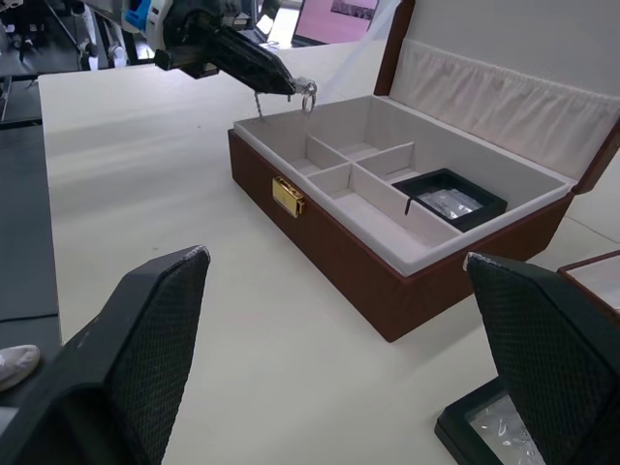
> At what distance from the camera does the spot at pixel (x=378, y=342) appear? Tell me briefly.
Close to 8.8 inches.
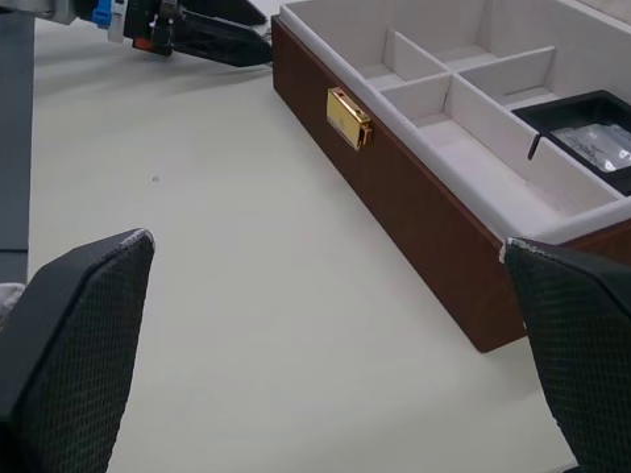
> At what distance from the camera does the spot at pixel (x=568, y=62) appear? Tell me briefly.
Close to 12.3 inches.
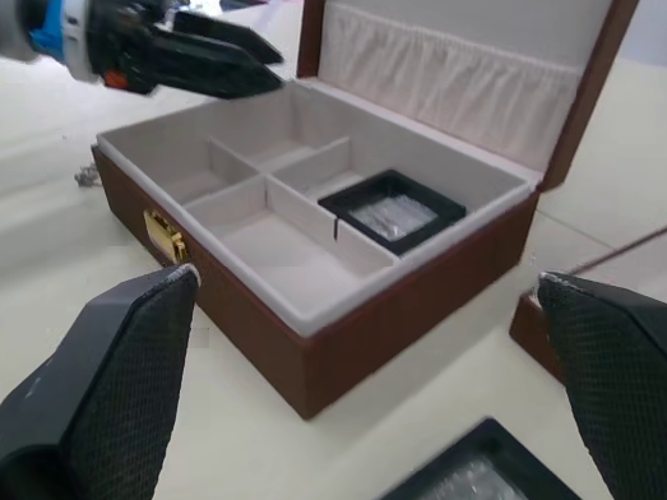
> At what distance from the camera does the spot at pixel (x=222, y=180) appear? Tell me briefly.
Close to 14.6 inches.
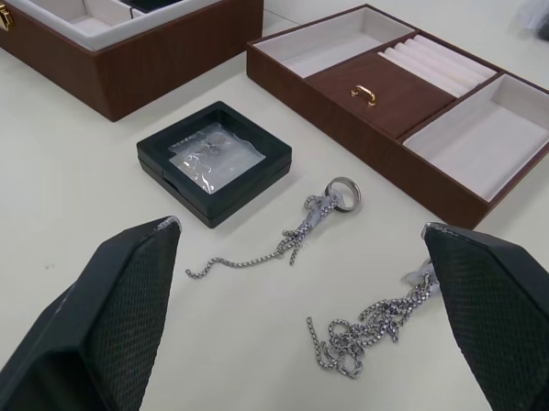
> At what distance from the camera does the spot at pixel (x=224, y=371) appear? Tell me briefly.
Close to 6.0 inches.
